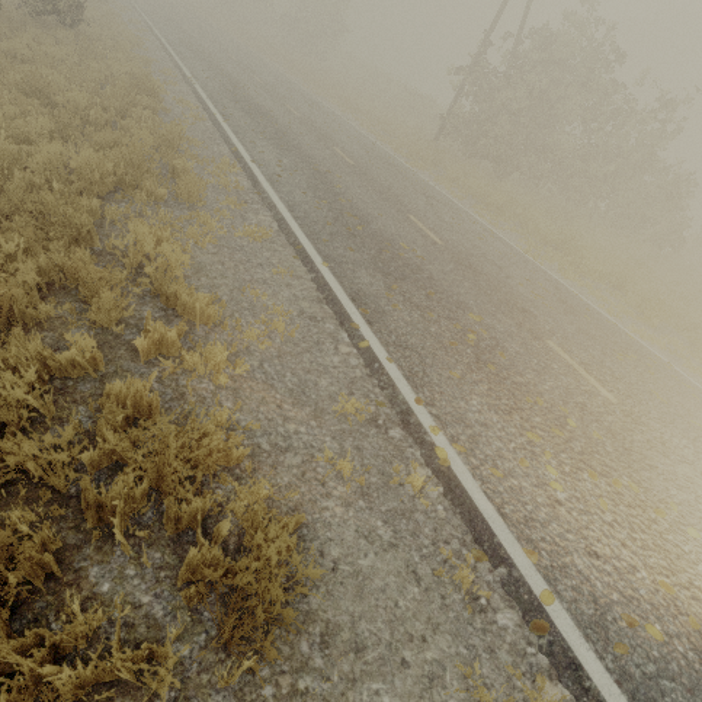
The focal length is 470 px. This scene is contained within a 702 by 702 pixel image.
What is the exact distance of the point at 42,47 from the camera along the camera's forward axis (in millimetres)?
11586

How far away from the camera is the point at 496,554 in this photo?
427 centimetres

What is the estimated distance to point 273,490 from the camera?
4001 mm

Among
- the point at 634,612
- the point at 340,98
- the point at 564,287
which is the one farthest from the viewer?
the point at 340,98

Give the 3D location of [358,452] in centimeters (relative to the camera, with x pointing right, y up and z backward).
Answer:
(6, -104, -477)

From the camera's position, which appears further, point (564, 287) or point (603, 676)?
point (564, 287)

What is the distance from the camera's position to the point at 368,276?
25.9 ft

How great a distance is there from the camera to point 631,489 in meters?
5.61

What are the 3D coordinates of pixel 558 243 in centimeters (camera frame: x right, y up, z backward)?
(674, 352, -1582)

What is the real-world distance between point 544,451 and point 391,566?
2673 millimetres

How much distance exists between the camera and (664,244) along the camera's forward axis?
2079 centimetres

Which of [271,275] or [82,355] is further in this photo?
[271,275]

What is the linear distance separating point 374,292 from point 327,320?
122 cm

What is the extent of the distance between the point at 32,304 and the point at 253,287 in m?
2.79

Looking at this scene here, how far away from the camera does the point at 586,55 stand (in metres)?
21.7

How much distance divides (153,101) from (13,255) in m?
8.10

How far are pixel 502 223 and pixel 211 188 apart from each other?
34.4 feet

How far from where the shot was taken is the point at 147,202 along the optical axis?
298 inches

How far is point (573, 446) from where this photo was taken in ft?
19.4

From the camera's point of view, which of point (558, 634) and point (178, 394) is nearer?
point (558, 634)

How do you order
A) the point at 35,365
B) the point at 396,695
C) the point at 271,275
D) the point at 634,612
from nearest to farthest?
the point at 396,695, the point at 35,365, the point at 634,612, the point at 271,275

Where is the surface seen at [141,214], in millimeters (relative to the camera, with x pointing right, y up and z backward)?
(-3340, 2170, -7174)
